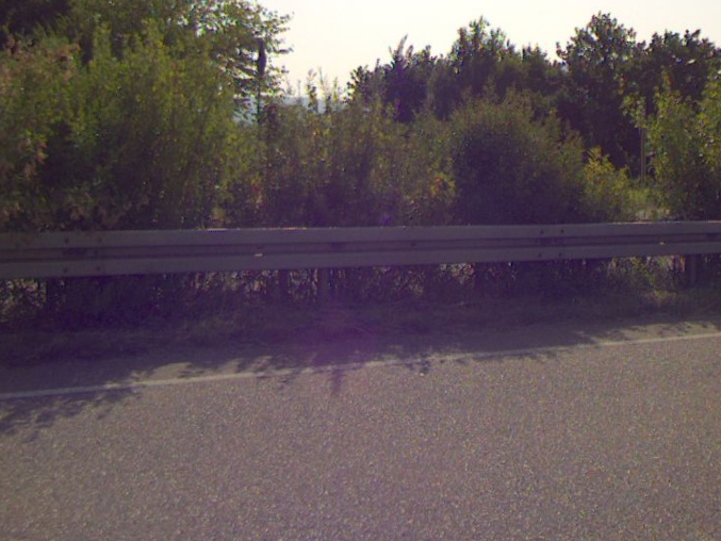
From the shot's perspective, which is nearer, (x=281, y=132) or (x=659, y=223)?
(x=281, y=132)

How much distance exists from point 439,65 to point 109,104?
54.6m

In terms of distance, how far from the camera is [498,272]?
9281 millimetres

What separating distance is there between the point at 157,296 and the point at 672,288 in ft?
16.1

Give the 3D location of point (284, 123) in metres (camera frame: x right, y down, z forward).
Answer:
(-0.65, -1.22, 8.94)

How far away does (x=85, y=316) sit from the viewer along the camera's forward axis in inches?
303

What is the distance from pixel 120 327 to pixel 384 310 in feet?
6.62

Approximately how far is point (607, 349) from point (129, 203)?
350 centimetres

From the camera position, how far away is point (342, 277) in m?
8.66

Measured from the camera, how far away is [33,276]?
766 centimetres

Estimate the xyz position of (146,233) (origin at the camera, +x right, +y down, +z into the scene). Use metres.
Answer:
(-1.52, -0.26, 7.52)

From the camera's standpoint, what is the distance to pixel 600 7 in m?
57.3

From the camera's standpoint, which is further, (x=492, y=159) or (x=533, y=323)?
(x=492, y=159)

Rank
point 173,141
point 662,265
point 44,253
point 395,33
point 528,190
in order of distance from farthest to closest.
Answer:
1. point 395,33
2. point 662,265
3. point 528,190
4. point 173,141
5. point 44,253

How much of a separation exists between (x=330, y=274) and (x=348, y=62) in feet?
193

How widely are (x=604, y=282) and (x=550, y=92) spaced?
4820cm

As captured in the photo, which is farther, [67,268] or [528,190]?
[528,190]

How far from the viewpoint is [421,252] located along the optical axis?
338 inches

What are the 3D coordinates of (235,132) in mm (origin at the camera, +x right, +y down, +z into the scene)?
(-1060, -1139, 8924)

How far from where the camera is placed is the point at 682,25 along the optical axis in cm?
5225

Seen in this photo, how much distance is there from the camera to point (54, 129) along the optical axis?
25.0 ft

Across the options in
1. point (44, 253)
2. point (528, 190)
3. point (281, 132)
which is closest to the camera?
point (44, 253)

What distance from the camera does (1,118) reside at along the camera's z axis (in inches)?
281
